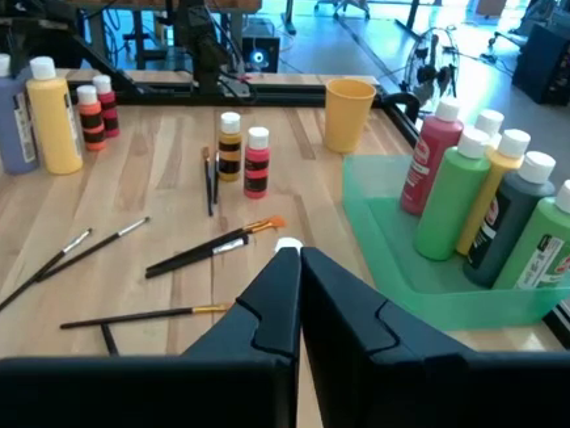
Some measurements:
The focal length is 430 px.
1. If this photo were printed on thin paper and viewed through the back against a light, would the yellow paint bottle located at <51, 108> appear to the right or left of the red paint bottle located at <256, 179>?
right
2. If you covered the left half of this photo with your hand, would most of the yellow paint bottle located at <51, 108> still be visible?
no
